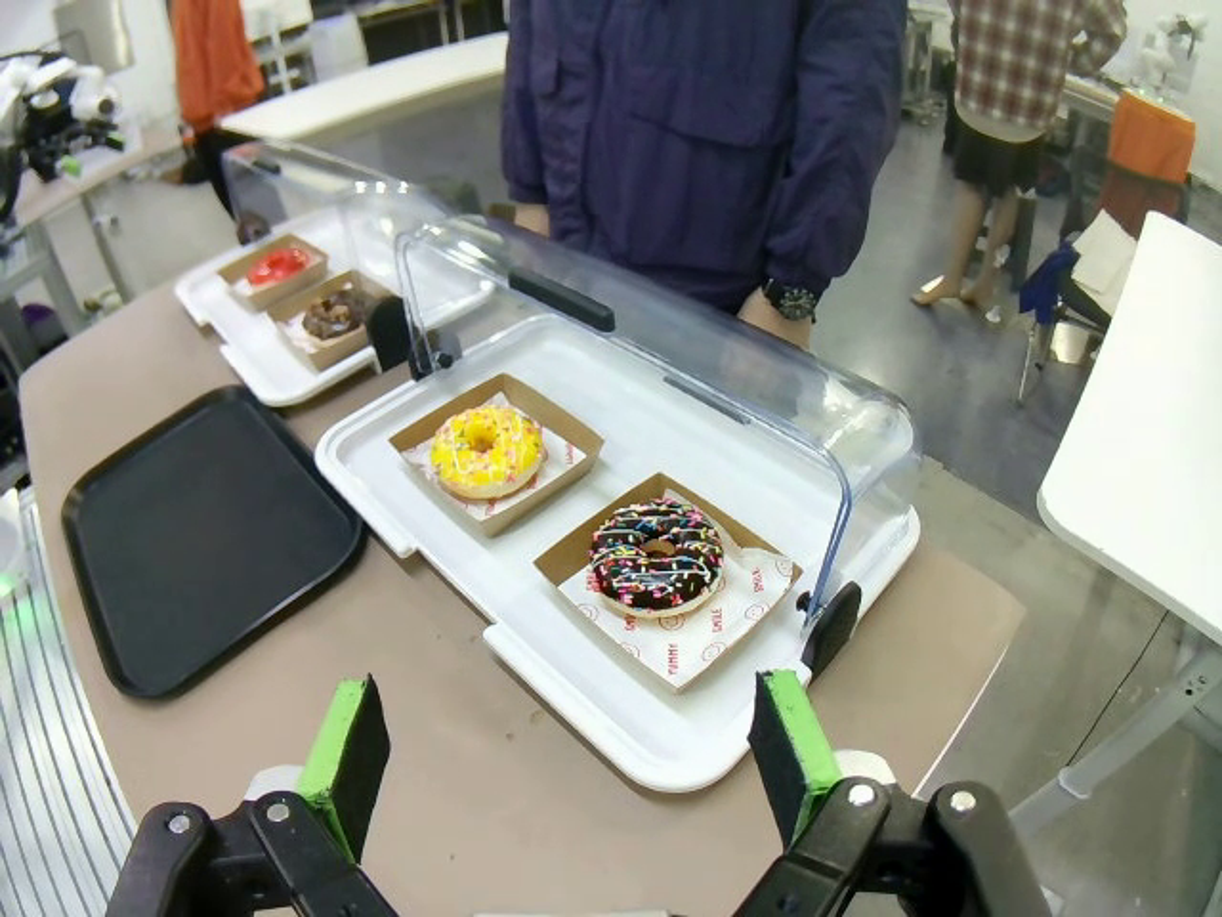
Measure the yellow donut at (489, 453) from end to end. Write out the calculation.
Actual size ≈ 9.2 cm
Endpoints: (434, 465), (542, 438)
Size in pixels = sqrt((542 - 434)^2 + (465 - 438)^2) = 111 px
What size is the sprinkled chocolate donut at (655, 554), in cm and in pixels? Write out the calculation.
Actual size ≈ 9.0 cm
Endpoints: (594, 574), (720, 543)
Size in pixels = sqrt((720 - 594)^2 + (574 - 543)^2) = 130 px
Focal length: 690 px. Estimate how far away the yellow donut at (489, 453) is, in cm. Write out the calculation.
Depth = focal length * actual size / size in pixels = 690 * 9.2 / 111 = 57.2 cm
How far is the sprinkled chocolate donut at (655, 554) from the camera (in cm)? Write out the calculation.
Depth = focal length * actual size / size in pixels = 690 * 9.0 / 130 = 47.8 cm
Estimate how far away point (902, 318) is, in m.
2.387
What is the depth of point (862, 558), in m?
0.432
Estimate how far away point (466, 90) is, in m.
1.813
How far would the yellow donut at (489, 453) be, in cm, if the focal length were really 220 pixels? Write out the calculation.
Depth = focal length * actual size / size in pixels = 220 * 9.2 / 111 = 18.2 cm
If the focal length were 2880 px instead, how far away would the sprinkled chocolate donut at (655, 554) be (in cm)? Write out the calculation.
Depth = focal length * actual size / size in pixels = 2880 * 9.0 / 130 = 199.4 cm
